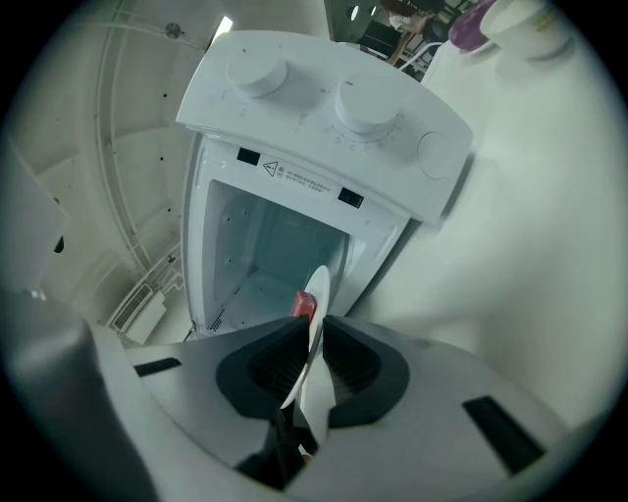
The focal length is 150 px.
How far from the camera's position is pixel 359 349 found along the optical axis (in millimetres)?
69

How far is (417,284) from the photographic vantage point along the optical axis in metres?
0.12

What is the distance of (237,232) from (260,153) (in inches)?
9.07

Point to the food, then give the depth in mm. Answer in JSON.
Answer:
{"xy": [302, 306], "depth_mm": 142}

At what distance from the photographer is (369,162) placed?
92mm

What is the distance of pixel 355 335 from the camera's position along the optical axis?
75mm

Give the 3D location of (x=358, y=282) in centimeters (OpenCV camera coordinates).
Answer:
(5.0, 4.4, 16.8)

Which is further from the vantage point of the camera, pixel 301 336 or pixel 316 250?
pixel 316 250

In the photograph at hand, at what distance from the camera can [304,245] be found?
42.8 centimetres

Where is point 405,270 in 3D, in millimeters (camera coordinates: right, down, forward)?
(96, 26, 145)

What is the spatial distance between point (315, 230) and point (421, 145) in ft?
1.11

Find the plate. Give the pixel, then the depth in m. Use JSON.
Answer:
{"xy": [317, 294], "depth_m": 0.145}

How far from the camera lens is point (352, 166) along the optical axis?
9.6 centimetres

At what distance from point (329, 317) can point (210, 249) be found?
17.5 centimetres

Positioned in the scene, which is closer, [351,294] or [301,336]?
[301,336]

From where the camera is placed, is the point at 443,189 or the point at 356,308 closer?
the point at 443,189

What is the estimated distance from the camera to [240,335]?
0.223ft

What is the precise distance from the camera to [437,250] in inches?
4.44

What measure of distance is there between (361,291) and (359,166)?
0.458ft
